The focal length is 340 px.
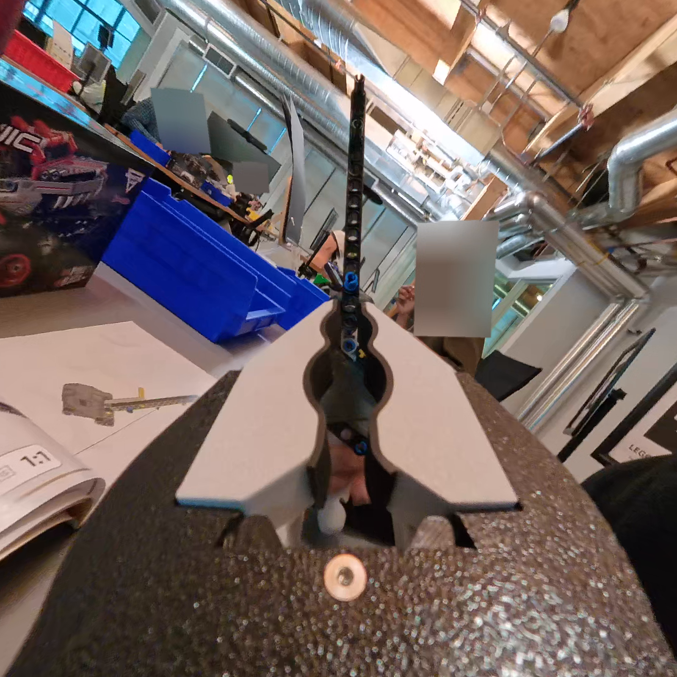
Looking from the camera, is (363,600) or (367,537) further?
(367,537)

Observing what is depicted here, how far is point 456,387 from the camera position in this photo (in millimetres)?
90

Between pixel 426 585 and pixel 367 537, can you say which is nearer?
pixel 426 585

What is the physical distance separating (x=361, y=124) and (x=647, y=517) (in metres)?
0.40

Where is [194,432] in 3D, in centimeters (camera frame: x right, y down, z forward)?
(-3.3, 2.1, 7.9)

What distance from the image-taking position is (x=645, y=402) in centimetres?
67.2

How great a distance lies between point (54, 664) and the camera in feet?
0.15

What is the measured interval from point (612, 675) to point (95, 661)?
2.50 inches

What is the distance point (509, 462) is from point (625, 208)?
3680 mm

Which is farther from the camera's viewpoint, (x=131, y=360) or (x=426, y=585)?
(x=131, y=360)

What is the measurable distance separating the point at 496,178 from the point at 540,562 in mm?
4535

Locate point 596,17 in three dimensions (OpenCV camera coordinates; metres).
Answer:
(1.895, -2.348, 2.468)

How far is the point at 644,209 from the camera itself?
2.90 m

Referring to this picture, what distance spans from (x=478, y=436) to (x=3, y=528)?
0.15m

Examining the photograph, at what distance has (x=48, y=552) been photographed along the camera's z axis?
145mm

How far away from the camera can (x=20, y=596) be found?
12.9cm

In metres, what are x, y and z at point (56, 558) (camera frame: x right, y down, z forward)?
(-0.118, 0.092, 0.145)

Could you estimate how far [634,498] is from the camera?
324 mm

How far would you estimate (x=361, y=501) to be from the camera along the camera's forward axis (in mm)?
239

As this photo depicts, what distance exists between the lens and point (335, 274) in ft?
4.08

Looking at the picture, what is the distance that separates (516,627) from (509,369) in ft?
4.82
